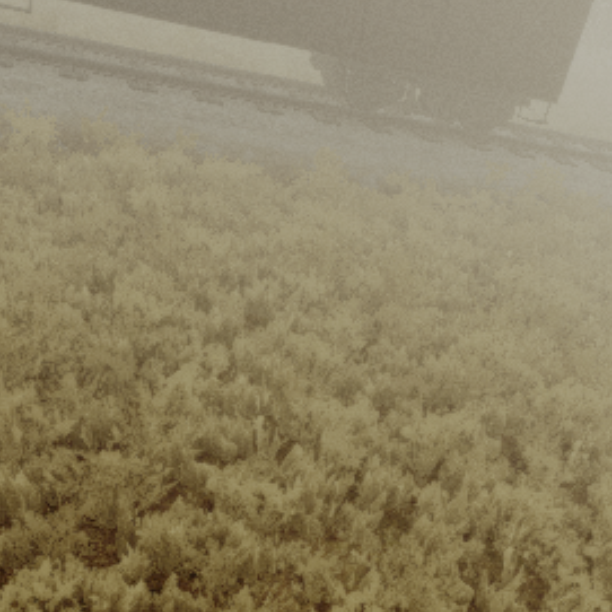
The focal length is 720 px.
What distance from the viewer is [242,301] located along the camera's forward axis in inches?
298

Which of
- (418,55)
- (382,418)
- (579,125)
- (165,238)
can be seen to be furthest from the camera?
(579,125)

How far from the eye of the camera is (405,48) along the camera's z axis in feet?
42.5

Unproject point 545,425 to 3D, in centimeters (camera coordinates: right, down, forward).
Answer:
(231, 116, 670)

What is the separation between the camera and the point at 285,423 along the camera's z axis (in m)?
5.99

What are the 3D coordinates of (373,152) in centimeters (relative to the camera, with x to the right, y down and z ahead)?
(123, -249, 1332)

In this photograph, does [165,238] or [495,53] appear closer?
[165,238]

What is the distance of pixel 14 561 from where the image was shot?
14.1 ft

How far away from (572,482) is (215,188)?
6.31 metres

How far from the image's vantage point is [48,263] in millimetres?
7720

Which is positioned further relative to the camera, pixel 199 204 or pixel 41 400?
pixel 199 204

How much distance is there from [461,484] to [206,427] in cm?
208

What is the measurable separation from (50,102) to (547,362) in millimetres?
8134

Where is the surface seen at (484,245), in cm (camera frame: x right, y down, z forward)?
(277, -84, 1137)

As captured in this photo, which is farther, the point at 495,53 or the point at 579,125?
the point at 579,125

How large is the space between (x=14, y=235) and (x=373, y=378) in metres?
3.86

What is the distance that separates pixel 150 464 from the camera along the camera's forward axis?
5050 mm

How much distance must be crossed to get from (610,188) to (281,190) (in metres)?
7.56

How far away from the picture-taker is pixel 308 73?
1929 centimetres

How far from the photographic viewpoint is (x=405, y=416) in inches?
243

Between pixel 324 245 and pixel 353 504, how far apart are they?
3.78 m

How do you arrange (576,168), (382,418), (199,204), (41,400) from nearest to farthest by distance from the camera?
(41,400)
(382,418)
(199,204)
(576,168)

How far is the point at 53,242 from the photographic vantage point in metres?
8.45
